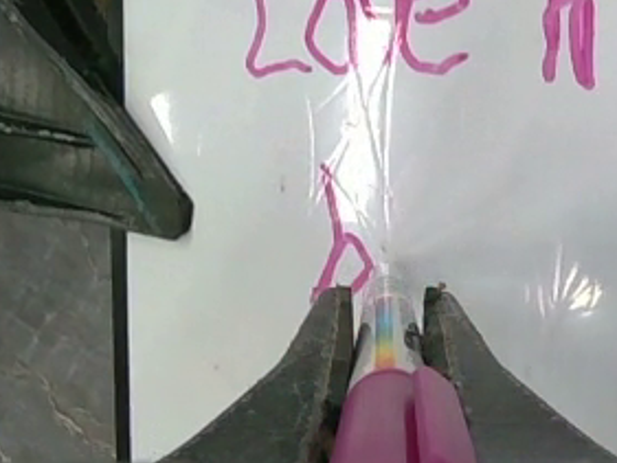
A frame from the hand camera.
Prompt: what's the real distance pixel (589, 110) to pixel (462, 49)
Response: That's roughly 3.4 cm.

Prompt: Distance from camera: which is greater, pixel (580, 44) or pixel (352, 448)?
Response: Pixel (580, 44) is further away.

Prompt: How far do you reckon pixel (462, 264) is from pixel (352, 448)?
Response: approx 13.6 cm

